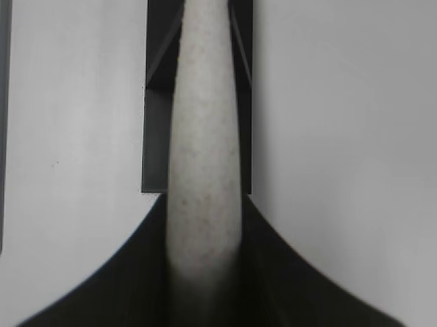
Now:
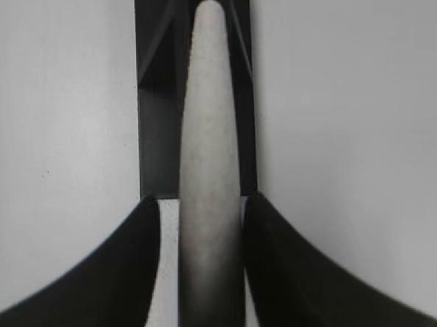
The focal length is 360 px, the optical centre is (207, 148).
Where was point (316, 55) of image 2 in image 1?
[314, 67]
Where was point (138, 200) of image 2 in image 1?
[140, 195]
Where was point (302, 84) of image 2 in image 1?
[300, 93]
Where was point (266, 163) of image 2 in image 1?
[262, 165]
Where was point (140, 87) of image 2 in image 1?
[147, 88]
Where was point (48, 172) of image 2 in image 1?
[57, 162]
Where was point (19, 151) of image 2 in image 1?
[32, 141]
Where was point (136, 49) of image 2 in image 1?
[146, 53]
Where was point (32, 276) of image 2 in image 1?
[36, 260]
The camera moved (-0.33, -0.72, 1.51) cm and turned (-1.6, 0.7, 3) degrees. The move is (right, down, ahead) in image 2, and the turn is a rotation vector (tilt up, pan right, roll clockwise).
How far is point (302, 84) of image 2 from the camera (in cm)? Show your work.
Match in image 1: (300, 93)
Lens distortion: small
Corrected for the turn = (300, 93) rotated by (1.6, -0.7, -3) degrees = (292, 78)
Disparity in x = 292 - 302 = -10 px
Pixels from centre = 292 - 207 = 85 px
Depth = (focal length * move right - pixels from centre * move ahead) / disparity = (360 * (-0.33) - 85 * 1.51) / (-10) = (-118.8 - 128.35) / (-10) = -247.15 / (-10) = 24.7 cm
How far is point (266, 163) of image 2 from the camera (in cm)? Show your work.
Match in image 1: (262, 165)
Lens distortion: small
Corrected for the turn = (262, 165) rotated by (1.6, -0.7, -3) degrees = (258, 152)
Disparity in y = 152 - 163 = -11 px
Pixels from centre = 152 - 148 = 4 px
Depth = (focal length * move down - pixels from centre * move ahead) / disparity = (360 * (-0.72) - 4 * 1.51) / (-11) = (-259.2 - 6.04) / (-11) = -265.24 / (-11) = 24.1 cm
